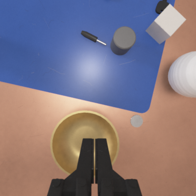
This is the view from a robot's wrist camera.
| the cylinder @ [122, 40] lateral offset relative to the gripper (centimetres; count left as positive) | -4 |
| the cube @ [165, 24] sideways distance from gripper (centimetres; use signs: + is left) | -10 |
| the cylinder @ [122, 40] depth along approach from fingertips (centimetres) | 12 |
| side offset from the fingertips to the key @ [163, 3] (centimetres; use signs: + is left) | -11 |
| fingertip advance needed to reach the key @ [163, 3] (centimetres) | 17 |
| the cube @ [165, 24] depth (centimetres) | 19 |
